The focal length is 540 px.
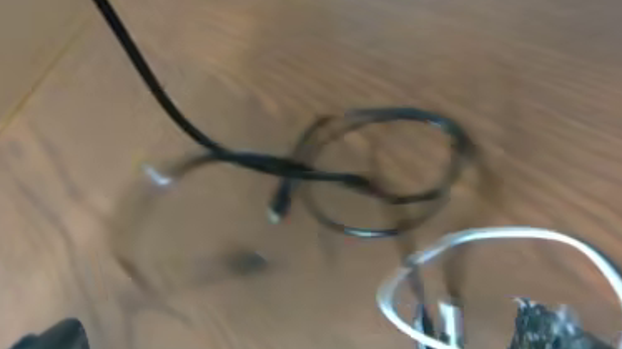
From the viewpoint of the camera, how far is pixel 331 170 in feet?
1.397

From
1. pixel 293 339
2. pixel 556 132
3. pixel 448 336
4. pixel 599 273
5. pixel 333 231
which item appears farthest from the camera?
pixel 333 231

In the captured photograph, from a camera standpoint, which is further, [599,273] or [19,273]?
[19,273]

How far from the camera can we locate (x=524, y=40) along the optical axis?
1.275 feet

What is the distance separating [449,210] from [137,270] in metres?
0.293

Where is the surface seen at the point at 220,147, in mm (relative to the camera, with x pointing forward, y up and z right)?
(509, 26, -86)

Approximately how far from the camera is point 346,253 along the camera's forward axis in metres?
0.383

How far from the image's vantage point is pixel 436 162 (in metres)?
0.380

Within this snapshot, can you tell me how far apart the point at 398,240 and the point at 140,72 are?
425 millimetres

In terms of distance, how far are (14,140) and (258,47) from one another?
443 millimetres

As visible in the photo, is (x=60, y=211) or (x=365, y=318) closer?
(x=365, y=318)

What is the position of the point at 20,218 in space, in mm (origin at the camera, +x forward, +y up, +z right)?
(652, -55, -361)

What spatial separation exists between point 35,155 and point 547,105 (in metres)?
0.632

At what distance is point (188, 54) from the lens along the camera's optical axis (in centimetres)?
61.9

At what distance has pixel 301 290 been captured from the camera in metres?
0.388

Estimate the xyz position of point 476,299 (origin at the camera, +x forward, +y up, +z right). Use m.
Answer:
(0.322, -0.074, 0.097)

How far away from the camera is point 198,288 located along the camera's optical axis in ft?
1.450

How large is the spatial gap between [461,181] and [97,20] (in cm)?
66.0

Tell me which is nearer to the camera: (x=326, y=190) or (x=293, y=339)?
(x=293, y=339)

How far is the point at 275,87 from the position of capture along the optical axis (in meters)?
0.509

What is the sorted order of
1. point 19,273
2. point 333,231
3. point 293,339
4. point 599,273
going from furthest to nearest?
1. point 19,273
2. point 333,231
3. point 293,339
4. point 599,273

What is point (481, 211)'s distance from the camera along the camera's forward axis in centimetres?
34.6

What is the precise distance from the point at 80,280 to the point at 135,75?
0.266 metres
